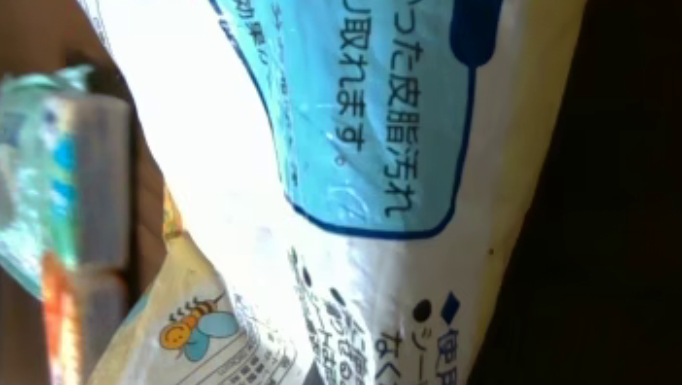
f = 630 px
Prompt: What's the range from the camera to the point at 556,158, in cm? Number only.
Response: 10.9

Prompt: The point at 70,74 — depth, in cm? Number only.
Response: 31.0

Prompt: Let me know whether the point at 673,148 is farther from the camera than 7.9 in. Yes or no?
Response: no

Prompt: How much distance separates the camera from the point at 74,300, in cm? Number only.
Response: 27.9

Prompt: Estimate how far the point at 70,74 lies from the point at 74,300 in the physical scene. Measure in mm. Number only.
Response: 109

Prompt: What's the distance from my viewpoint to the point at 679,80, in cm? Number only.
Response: 9.1

